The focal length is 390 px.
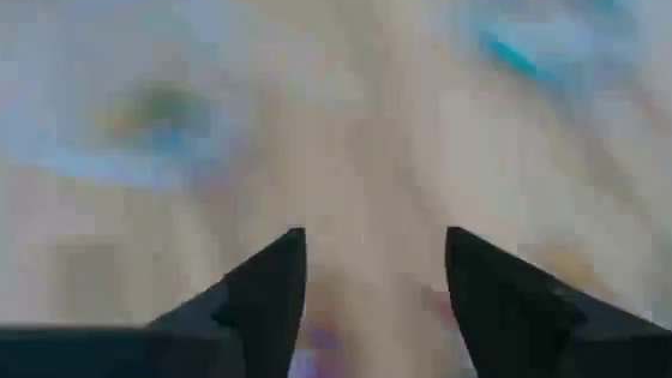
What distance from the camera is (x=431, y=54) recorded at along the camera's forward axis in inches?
8.99

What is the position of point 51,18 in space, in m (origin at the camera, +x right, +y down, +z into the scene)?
(-0.161, -0.096, 0.222)

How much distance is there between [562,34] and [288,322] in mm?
250

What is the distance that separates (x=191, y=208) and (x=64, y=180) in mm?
66

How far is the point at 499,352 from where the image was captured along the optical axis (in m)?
0.077

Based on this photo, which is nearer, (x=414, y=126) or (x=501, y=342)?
(x=501, y=342)

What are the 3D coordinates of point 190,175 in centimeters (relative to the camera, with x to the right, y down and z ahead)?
(-7.6, -0.7, 20.5)

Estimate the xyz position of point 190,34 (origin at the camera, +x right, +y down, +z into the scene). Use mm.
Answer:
(-83, -89, 224)

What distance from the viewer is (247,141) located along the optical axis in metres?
0.211

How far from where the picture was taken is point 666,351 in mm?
41

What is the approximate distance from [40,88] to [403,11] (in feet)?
0.685

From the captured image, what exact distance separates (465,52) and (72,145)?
22.3cm

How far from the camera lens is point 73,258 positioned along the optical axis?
191 mm

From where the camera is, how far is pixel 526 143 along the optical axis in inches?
8.60

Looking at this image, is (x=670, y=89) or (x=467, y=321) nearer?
(x=467, y=321)

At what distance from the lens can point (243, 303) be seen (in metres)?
0.065

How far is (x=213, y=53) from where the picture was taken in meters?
0.222

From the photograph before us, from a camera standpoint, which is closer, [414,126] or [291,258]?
[291,258]

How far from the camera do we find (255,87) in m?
0.218

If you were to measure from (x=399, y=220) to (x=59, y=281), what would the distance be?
167 mm

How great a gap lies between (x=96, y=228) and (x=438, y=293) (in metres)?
0.173
